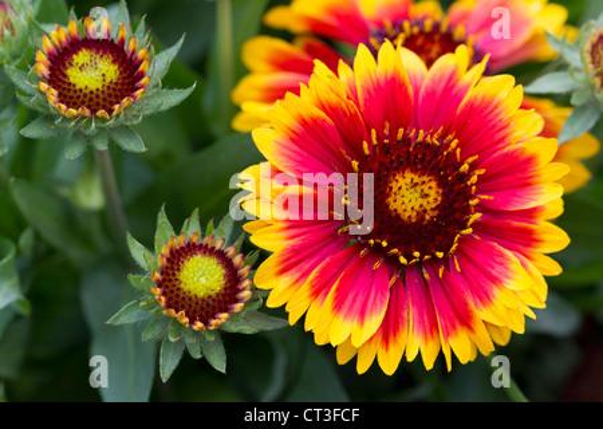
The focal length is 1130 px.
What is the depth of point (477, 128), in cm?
25.7
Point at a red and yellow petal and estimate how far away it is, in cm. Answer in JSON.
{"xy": [383, 90], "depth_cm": 25.6}
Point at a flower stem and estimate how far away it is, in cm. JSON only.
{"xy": [113, 197], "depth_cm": 27.2}
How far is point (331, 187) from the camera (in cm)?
25.2
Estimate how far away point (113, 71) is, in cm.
24.5
